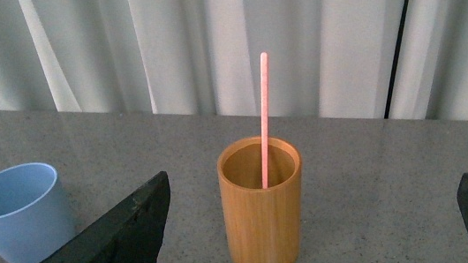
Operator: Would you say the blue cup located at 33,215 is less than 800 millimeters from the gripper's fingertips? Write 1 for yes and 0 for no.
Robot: 1
